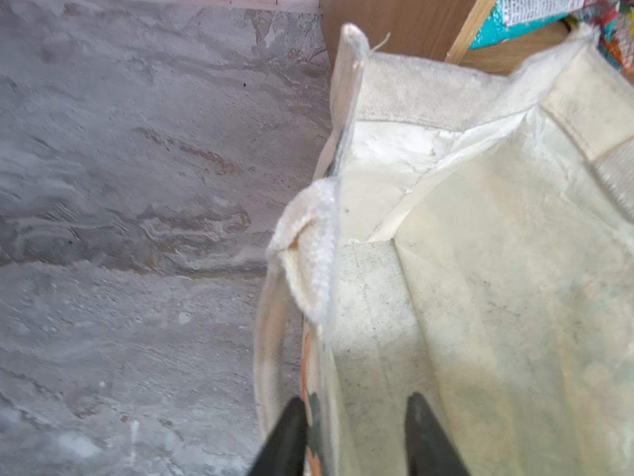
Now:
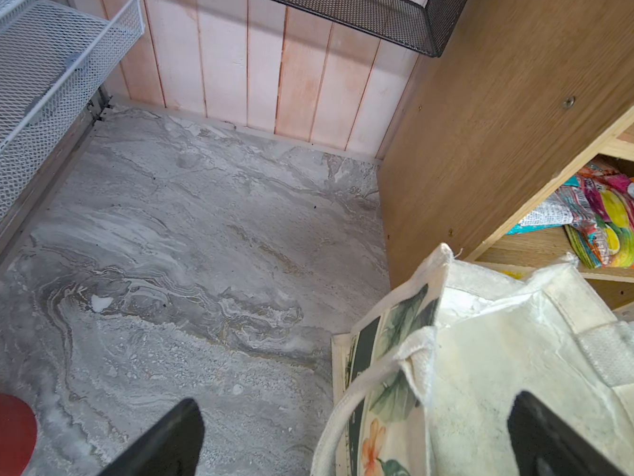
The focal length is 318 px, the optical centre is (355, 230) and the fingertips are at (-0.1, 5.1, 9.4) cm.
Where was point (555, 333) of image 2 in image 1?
[560, 168]
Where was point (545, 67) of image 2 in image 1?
out of view
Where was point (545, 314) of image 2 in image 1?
[545, 142]
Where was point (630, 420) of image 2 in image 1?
out of view
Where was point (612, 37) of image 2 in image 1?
out of view
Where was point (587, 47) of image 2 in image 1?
out of view
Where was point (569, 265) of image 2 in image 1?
[583, 45]
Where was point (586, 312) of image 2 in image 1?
[609, 122]
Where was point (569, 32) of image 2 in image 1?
out of view
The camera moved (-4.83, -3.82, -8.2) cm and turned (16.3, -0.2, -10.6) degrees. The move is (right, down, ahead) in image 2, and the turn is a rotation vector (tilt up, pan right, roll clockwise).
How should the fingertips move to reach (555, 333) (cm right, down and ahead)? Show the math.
Same point in image 1: (560, 168)
Lens distortion: small, but non-square pixels can throw off triangulation
Estimated depth ≈ 24.8 cm
Right of the camera ≈ 15.7 cm
Down from the camera ≈ 7.5 cm
Offset = (right, down, depth) − fingertips = (15.7, 7.5, 24.8) − (-0.1, 5.1, 9.4) = (15.8, 2.4, 15.4) cm
Between the fingers? no
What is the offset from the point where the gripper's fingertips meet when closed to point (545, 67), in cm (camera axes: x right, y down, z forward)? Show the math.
Same point in image 1: out of view, so can't triangulate
Estimated depth ≈ 23.4 cm
Right of the camera ≈ 14.1 cm
Down from the camera ≈ -11.2 cm
Offset = (right, down, depth) − fingertips = (14.1, -11.2, 23.4) − (-0.1, 5.1, 9.4) = (14.2, -16.3, 14.0) cm
Between the fingers? no
